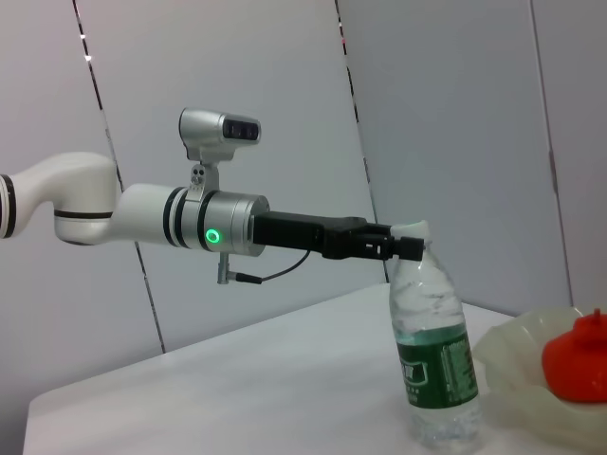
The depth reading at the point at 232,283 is 95.0 cm.
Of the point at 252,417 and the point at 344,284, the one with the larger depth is the point at 344,284.
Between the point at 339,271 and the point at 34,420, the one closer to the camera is the point at 34,420.
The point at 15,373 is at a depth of 84.1 cm.
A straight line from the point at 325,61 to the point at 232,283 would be 40.6 cm long.
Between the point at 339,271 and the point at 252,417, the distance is 42.6 cm.
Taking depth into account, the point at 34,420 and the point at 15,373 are 13.0 cm apart.
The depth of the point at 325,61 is 97.3 cm.
